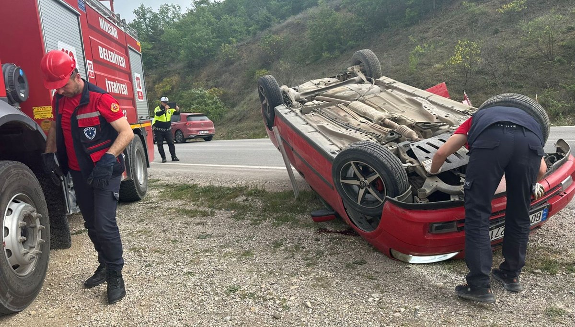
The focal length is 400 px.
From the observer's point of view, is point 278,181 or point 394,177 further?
point 278,181

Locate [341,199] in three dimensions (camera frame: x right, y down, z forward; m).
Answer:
(0.46, 0.30, 3.34)

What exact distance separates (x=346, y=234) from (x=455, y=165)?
3.98 feet

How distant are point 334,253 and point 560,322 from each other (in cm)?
164

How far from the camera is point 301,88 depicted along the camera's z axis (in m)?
5.51

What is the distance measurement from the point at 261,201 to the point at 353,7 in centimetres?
2661

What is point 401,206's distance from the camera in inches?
107

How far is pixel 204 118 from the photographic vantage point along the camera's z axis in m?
17.9

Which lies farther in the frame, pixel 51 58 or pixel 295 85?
pixel 295 85

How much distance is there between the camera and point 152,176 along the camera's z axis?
803cm

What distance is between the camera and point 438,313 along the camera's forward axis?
244 centimetres

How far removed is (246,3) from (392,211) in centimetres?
5200

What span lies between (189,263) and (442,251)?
205 cm

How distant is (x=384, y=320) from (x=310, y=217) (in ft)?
6.61

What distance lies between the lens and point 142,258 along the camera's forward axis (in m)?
3.58

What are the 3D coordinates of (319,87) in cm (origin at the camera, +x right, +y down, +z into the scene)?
(44, -105, 550)

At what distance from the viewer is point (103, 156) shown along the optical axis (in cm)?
276

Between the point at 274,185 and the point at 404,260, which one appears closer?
the point at 404,260

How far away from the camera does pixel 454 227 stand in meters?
2.73

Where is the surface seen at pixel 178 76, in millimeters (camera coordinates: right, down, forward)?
(-11088, -8798, 40531)

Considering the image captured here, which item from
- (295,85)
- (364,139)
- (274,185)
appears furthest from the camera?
(295,85)

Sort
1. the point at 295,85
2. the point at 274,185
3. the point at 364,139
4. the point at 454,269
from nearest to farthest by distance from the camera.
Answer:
the point at 454,269, the point at 364,139, the point at 274,185, the point at 295,85

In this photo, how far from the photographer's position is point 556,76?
13.8 meters
